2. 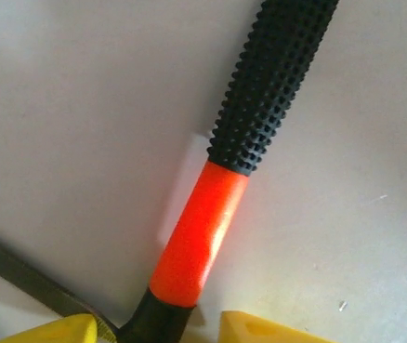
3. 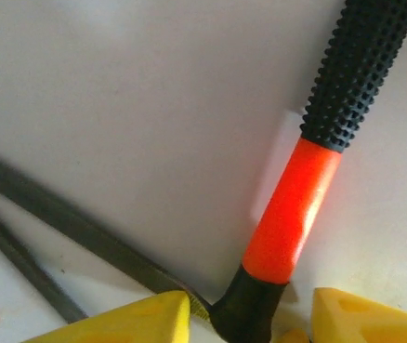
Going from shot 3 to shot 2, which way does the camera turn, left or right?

right

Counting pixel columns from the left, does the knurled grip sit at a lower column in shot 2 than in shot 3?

yes

